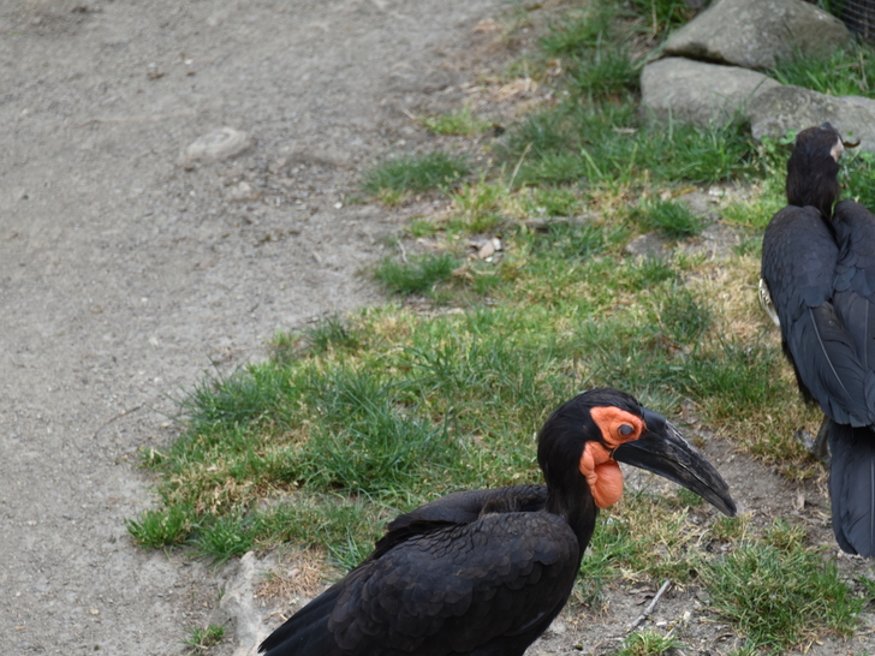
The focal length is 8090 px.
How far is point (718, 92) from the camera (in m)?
13.239
